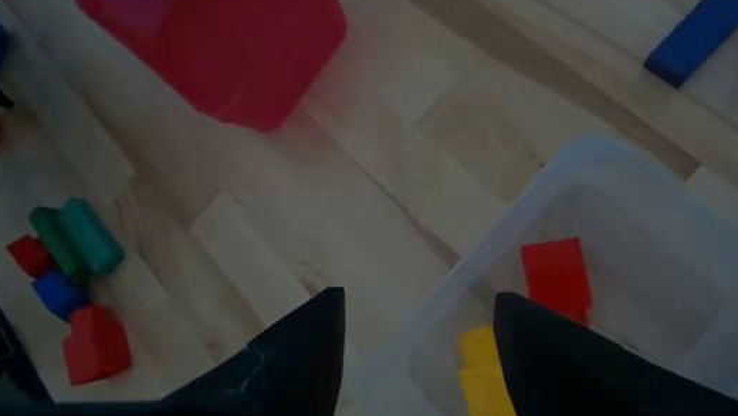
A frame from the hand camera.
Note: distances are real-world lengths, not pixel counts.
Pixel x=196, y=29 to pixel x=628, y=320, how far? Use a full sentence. Measured in 3D, the distance from pixel x=196, y=29 to pixel x=628, y=320 is 15.7 inches.
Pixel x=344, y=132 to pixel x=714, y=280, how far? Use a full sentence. Measured in 3D, the distance from pixel x=344, y=132 to pixel x=714, y=280 is 9.9 inches.
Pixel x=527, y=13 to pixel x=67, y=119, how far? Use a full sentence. Measured in 3D, the distance from pixel x=527, y=13 to pixel x=67, y=119 is 16.4 inches.
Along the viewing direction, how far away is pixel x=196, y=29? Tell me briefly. The camera sees pixel x=196, y=29 at a depth of 16.0 inches.
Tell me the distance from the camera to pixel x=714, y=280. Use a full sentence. The distance between the camera and pixel x=714, y=280 comes out to 9.9 inches.
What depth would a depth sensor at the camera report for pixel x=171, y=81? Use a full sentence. The estimated depth of pixel x=171, y=81 from the camera is 12.5 inches.
